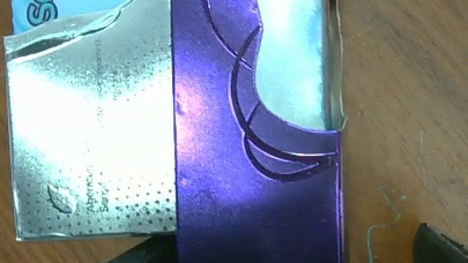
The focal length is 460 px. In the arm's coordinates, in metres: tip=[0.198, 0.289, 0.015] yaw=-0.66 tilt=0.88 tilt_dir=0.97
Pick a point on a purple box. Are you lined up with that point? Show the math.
Purple box: pixel (255, 20)
Where the gripper would land if it went straight down: (298, 236)
Gap right in the image ≈ -0.007 m
Gap up in the image ≈ 0.056 m
Image right, in the arm's axes = (cos(yaw), sin(yaw)) = (cos(-0.66), sin(-0.66)) = (0.790, -0.613)
Image up, in the arm's axes = (-sin(yaw), cos(yaw)) = (0.613, 0.790)
Move = gap right × image right + gap up × image up = -0.007 × (0.790, -0.613) + 0.056 × (0.613, 0.790) = (0.029, 0.049) m
Target = tip + move = (0.198, 0.289) + (0.029, 0.049) = (0.227, 0.338) m
Length of the move = √(0.029² + 0.049²) = 0.057 m
Lined up (within 0.02 m)? 0.057 ≥ 0.02, so no
